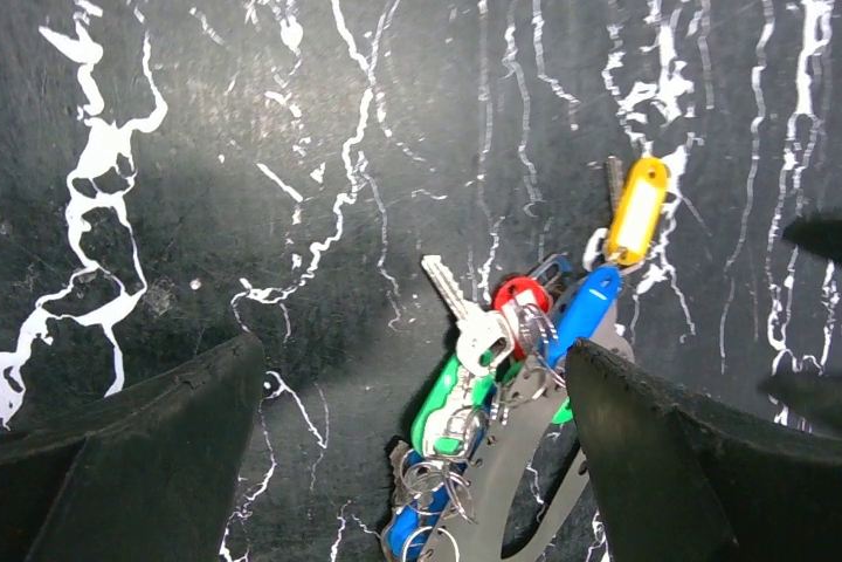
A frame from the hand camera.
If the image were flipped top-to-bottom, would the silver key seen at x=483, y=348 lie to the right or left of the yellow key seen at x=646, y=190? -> left
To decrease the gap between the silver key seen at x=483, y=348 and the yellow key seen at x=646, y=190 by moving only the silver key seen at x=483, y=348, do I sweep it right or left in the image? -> right
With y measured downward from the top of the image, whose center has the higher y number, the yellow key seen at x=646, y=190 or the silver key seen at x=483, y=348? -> the silver key
